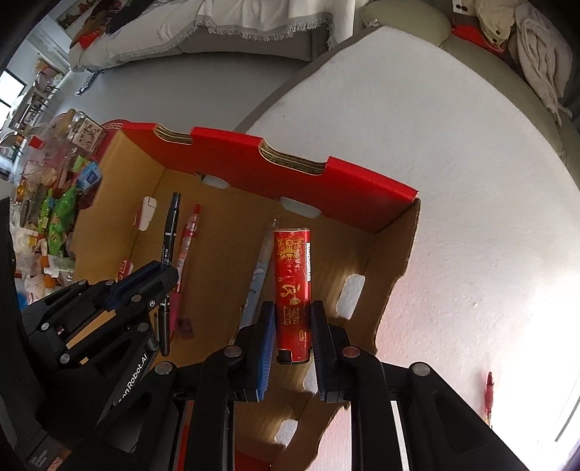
Operator: Distance from the spot at pixel (484, 291) to the white table at (457, 182)?
[A] 7.2 cm
[B] 12.0 cm
Robot: [B]
Operator: Find the depth of the spot at pixel (261, 61).
[A] 28.4 cm
[B] 88.0 cm
[C] 41.4 cm
[D] 60.4 cm
Robot: [B]
Operator: I want to know how far the white table at (457, 182) is from the camera.
[A] 37.5 cm
[B] 10.2 cm
[C] 19.6 cm
Robot: [C]
Operator: The spot at pixel (437, 366) to the spot at pixel (307, 410), how far?
[A] 7.0 cm
[B] 13.2 cm
[C] 3.7 cm
Robot: [B]
Operator: Where along the depth axis is the spot at pixel (255, 93), counting from the camera?
[A] 52.9 cm
[B] 85.2 cm
Robot: [B]
Operator: camera to the spot at pixel (180, 247) distance pls
[A] 42.1 cm
[B] 20.4 cm
[C] 29.3 cm
Robot: [B]
Operator: What's the straight distance from the spot at pixel (180, 247) over to the spot at pixel (400, 335)?
[A] 22.1 cm
[B] 183.5 cm
[C] 90.6 cm
[D] 44.8 cm
Robot: [A]
